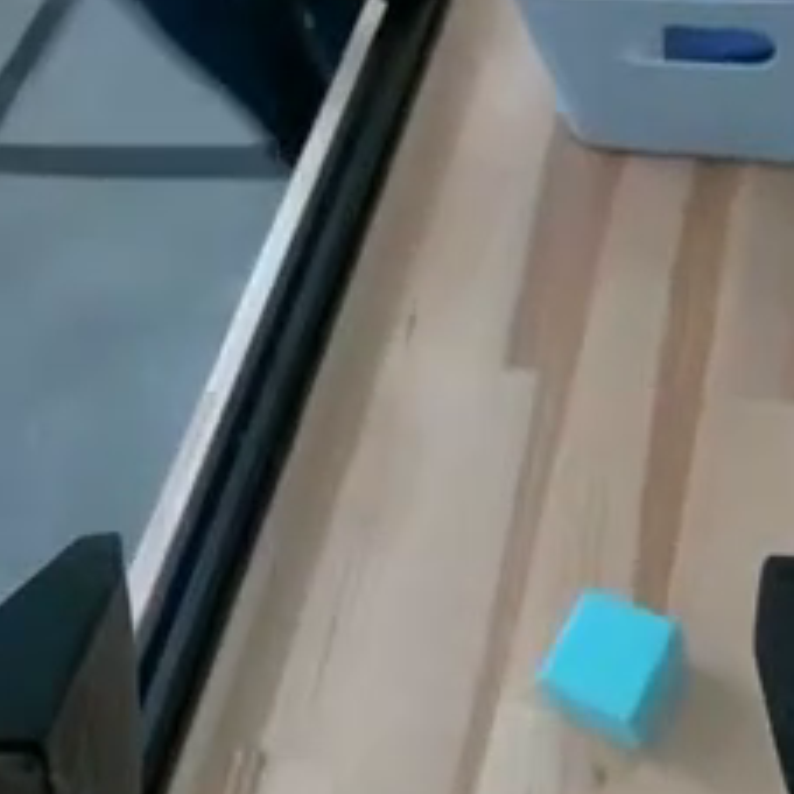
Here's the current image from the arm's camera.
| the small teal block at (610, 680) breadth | 4 centimetres. |
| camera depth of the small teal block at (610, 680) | 30 centimetres. |
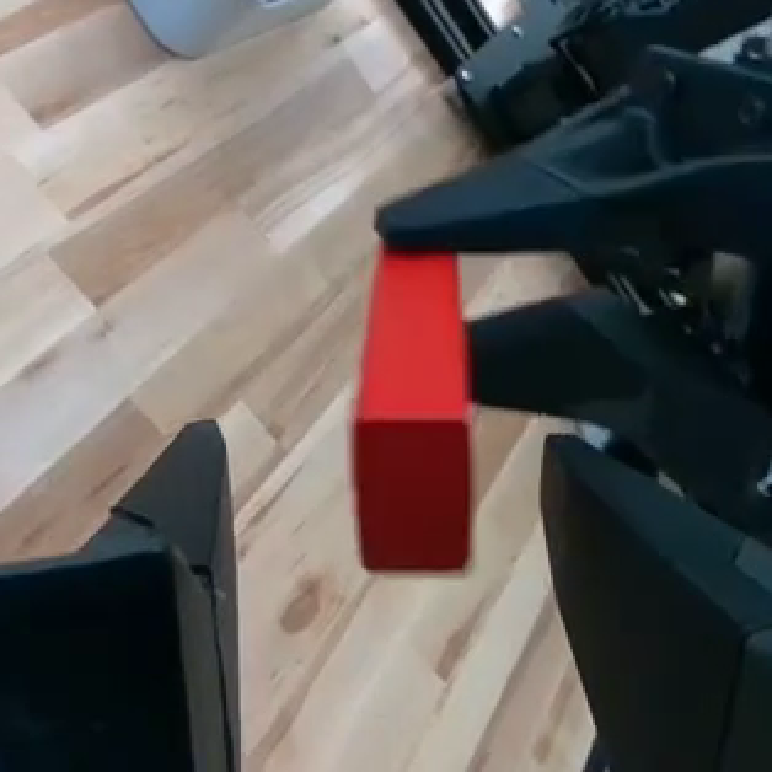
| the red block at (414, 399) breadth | 2 centimetres. |
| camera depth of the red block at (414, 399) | 13 centimetres. |
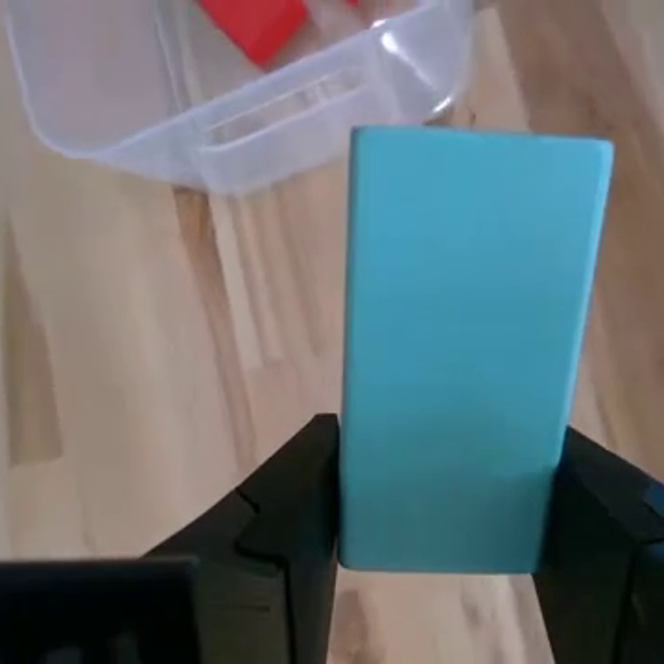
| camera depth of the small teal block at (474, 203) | 7 centimetres. |
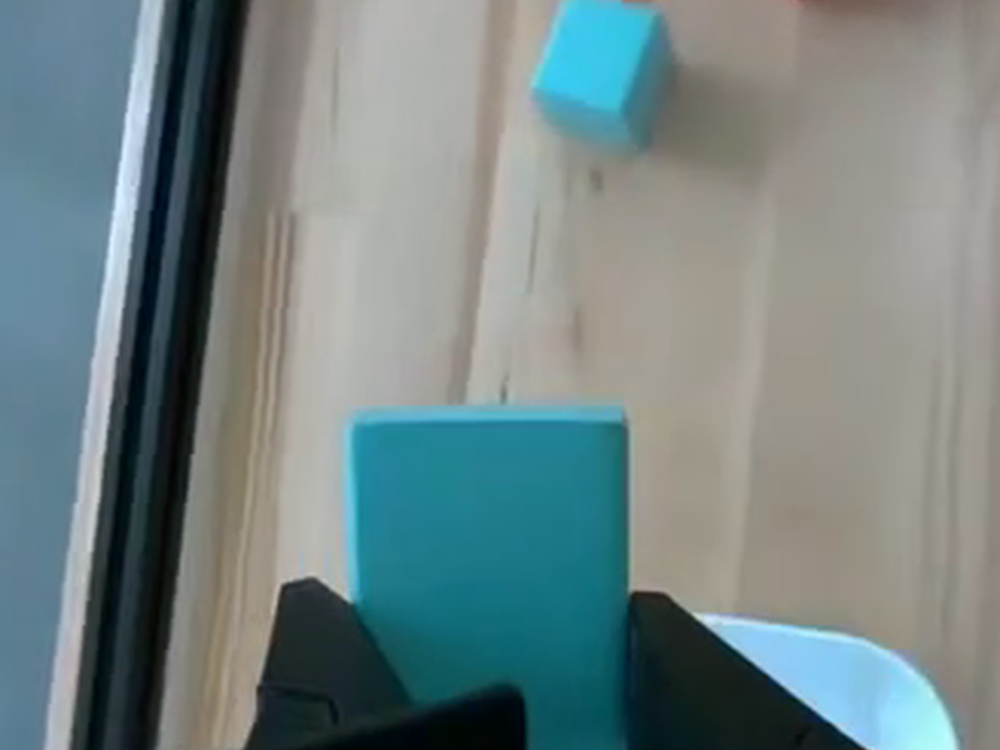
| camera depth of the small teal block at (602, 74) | 27 centimetres. |
